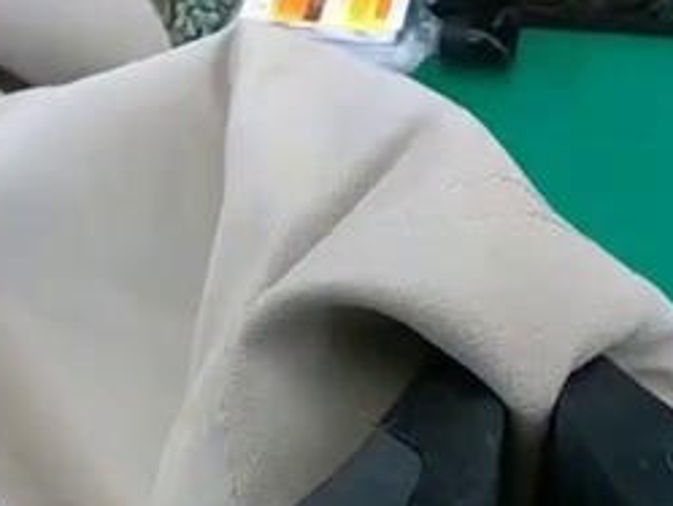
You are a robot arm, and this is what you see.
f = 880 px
* **depth gap the spot at (593,52) vs the spot at (85,123):** 50.4 cm
* **the spot at (536,293) observed depth:** 9.4 cm
* **nearer to lens (the spot at (14,312) / the spot at (552,66)):** The spot at (14,312)
* **the spot at (85,123) to the spot at (566,453) dist:** 12.1 cm
* **distant one of the spot at (114,155), the spot at (566,453):** The spot at (114,155)
* **line length the spot at (552,66) to the spot at (536,293):** 61.0 cm
* **distance between the spot at (14,312) and the spot at (114,155):** 3.9 cm
